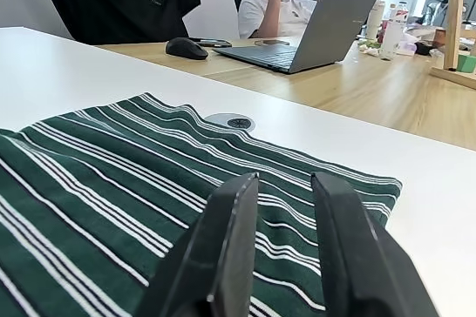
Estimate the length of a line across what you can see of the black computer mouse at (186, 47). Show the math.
Actual size ~ 9.9 cm
Endpoints: (167, 44), (207, 52)
Apparent size = sqrt((207 - 167)**2 + (52 - 44)**2) = 41 px
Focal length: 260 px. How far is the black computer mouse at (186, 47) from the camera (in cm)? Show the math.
Depth = focal length * actual size / apparent size = 260 * 9.9 / 41 = 62.8 cm
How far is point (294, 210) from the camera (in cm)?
17.8
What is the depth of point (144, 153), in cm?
21.4
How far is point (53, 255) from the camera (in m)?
0.13
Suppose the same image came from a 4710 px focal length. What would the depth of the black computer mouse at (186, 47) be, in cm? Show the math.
Depth = focal length * actual size / apparent size = 4710 * 9.9 / 41 = 1137.3 cm
